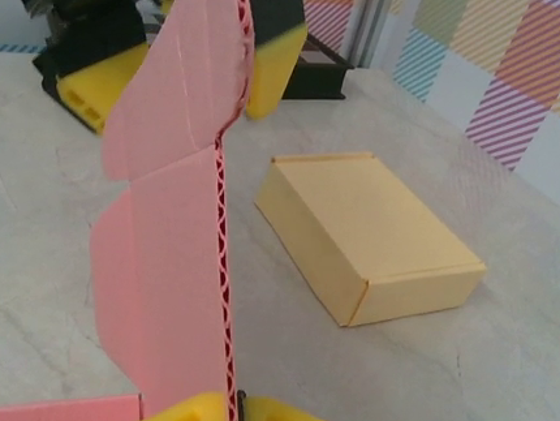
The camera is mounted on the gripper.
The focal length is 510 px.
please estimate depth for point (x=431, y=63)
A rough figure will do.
Approx. 72 centimetres
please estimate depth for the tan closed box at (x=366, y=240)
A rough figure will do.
Approx. 36 centimetres
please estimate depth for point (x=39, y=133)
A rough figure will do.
Approx. 46 centimetres
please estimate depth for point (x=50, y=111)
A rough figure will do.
Approx. 50 centimetres
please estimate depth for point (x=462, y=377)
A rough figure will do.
Approx. 34 centimetres
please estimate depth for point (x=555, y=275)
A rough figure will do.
Approx. 46 centimetres
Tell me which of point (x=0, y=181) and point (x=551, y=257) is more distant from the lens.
Point (x=551, y=257)
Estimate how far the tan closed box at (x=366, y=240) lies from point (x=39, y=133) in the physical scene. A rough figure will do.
Approx. 31 centimetres
